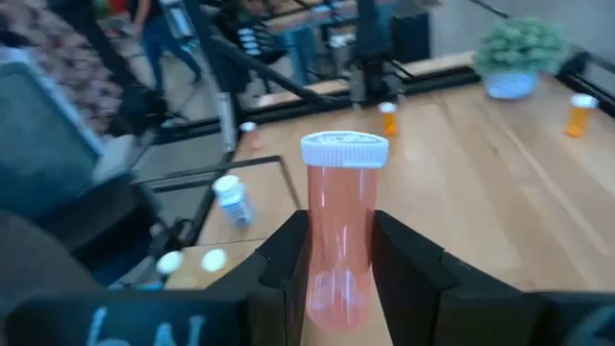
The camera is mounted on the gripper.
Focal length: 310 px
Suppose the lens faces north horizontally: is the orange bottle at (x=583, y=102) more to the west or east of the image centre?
East
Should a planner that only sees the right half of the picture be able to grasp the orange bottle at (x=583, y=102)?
Yes
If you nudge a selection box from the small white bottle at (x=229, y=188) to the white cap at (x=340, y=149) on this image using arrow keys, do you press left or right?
Right
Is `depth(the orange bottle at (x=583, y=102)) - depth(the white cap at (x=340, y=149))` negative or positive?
Positive
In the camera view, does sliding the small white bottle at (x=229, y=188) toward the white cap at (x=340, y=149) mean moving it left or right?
Right
